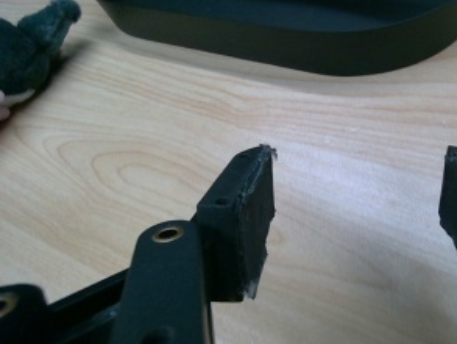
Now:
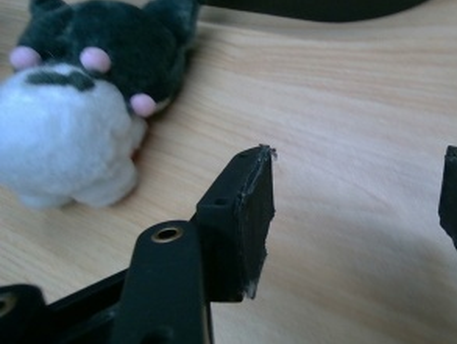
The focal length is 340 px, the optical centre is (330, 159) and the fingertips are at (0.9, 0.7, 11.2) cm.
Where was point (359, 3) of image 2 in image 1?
[364, 59]
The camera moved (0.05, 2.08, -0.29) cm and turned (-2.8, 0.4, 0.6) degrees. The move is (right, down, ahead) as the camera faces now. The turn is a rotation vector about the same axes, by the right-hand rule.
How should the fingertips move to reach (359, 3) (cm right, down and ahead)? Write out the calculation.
Same point in image 1: (364, 59)
Lens distortion: small
Corrected for the turn = (364, 59) rotated by (2.8, -0.4, -0.6) degrees = (361, 40)
Disparity in y = 40 - 3 = 37 px
Pixels from centre = 40 - 159 = -119 px
Depth = (focal length * move down - pixels from centre * move ahead) / disparity = (340 * 2.08 - (-119) * (-0.29)) / 37 = (707.2 - 34.51) / 37 = 672.69 / 37 = 18.2 cm
Right of the camera = (x - centre x) * depth / focal length = (359 - 330) * 18.2 / 340 = 1.6 cm
Down from the camera = (y - centre y) * depth / focal length = (3 - 159) * 18.2 / 340 = -8.4 cm
Offset = (right, down, depth) - fingertips = (1.6, -8.4, 18.2) - (0.9, 0.7, 11.2) = (0.7, -9.1, 7.0) cm
Between the fingers? no
